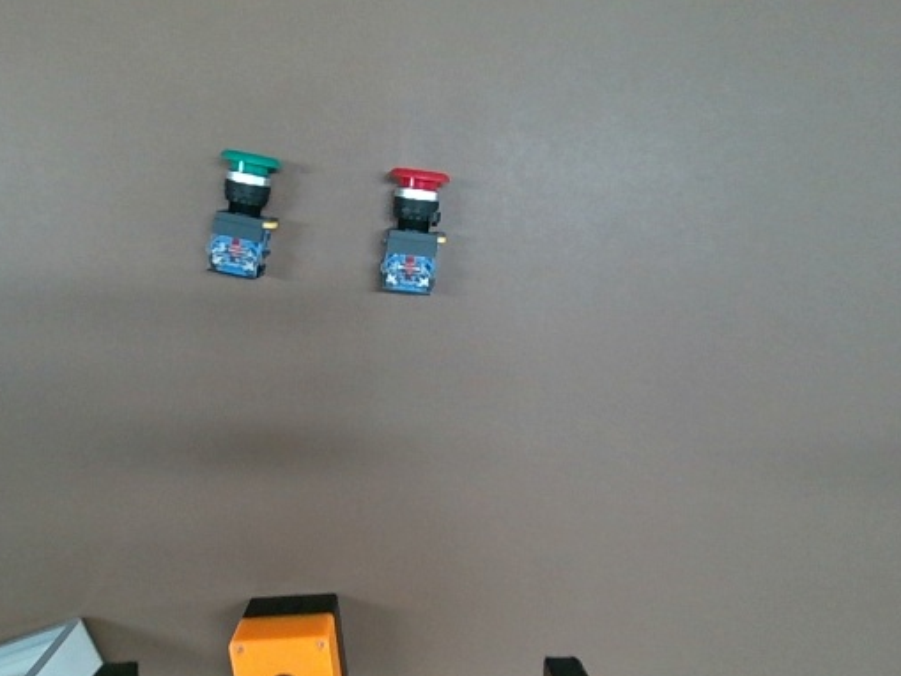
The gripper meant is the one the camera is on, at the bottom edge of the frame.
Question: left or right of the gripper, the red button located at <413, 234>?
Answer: right

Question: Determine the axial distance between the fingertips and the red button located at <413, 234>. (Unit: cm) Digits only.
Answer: 29

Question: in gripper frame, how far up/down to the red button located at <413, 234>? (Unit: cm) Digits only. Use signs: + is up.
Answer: 15

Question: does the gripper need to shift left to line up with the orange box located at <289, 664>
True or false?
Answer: True

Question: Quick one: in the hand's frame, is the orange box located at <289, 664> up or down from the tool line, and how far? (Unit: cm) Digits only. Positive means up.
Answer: -15

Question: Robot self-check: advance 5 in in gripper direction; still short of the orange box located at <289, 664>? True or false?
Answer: True

